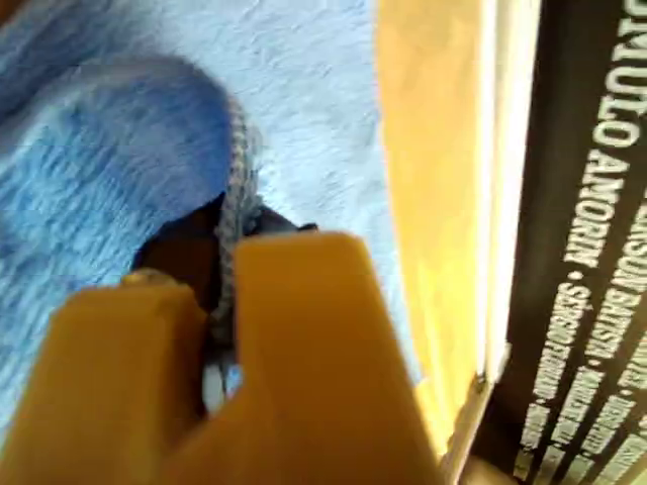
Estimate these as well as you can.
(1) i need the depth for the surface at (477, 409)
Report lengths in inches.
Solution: The surface at (477, 409) sits about 24.7 in away.
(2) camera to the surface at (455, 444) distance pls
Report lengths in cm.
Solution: Estimated at 61.1 cm.
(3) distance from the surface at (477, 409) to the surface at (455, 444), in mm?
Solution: Roughly 49 mm.
